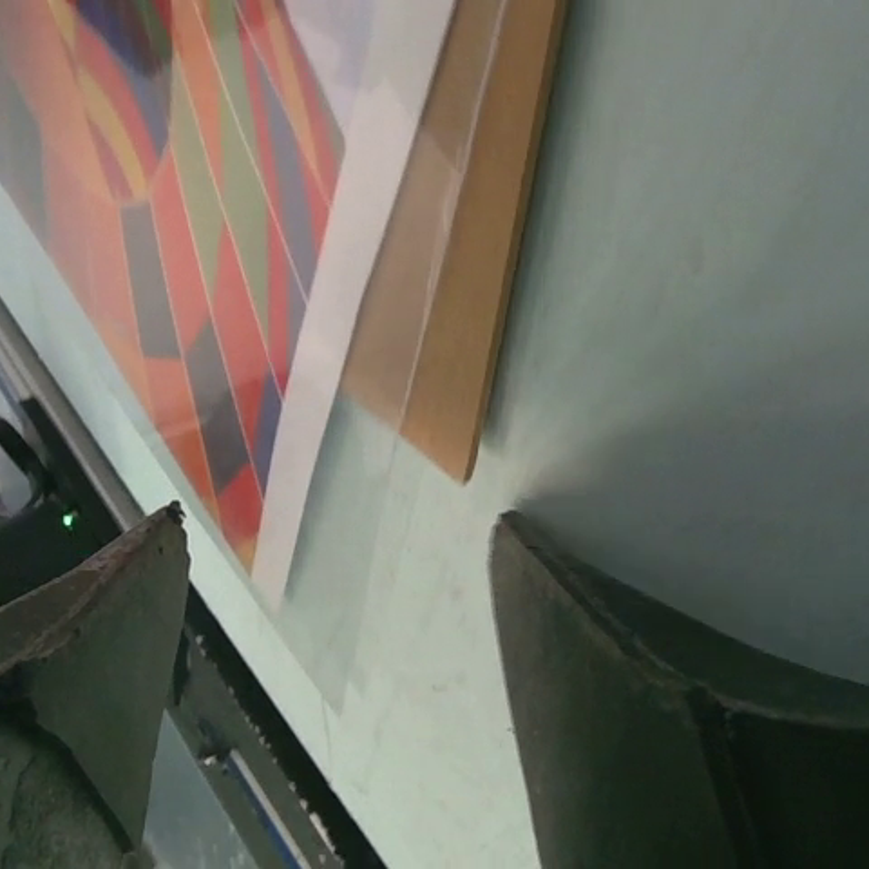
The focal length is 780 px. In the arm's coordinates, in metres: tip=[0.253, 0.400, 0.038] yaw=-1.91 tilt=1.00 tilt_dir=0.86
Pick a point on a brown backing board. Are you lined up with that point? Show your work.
Brown backing board: at (417, 379)
Spot straight below the gripper: (440, 478)
Error right in the image ≈ -0.004 m
Error up in the image ≈ 0.022 m
Image right, in the arm's axes = (cos(yaw), sin(yaw)) = (cos(-1.91), sin(-1.91)) = (-0.333, -0.943)
Image up, in the arm's axes = (-sin(yaw), cos(yaw)) = (0.943, -0.333)
Move = error right * image right + error up * image up = -0.004 * (-0.333, -0.943) + 0.022 * (0.943, -0.333) = (0.022, -0.004) m
Target = tip + move = (0.253, 0.400) + (0.022, -0.004) = (0.275, 0.396) m
Distance to move = sqrt(0.022^2 + (-0.004)^2) = 0.022 m
Lined up (within 0.02 m)? 0.022 >= 0.02, so no
